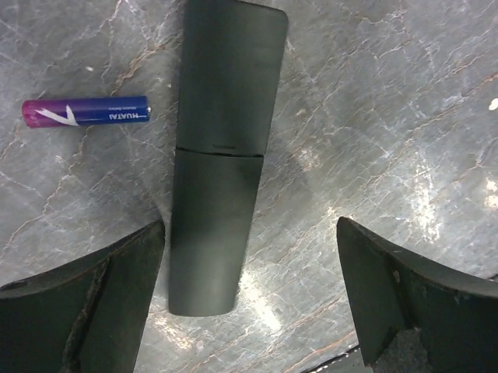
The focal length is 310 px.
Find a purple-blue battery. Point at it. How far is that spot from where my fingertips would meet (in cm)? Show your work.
Where the fingertips would meet: pixel (248, 227), depth ~ 14.9 cm
Purple-blue battery: pixel (107, 110), depth ~ 11.3 cm
Forward = object depth - fingertip depth = 11.3 - 14.9 = -3.6 cm
Right of the fingertips ~ -5.2 cm
Down from the fingertips ~ -4.8 cm
Total distance = sqrt(forward**2 + right**2 + down**2) = sqrt((-3.6)**2 + (-5.2)**2 + (-4.8)**2) = 7.9 cm
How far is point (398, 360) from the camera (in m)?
0.085
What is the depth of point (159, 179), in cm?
14.0
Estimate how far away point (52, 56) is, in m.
0.109
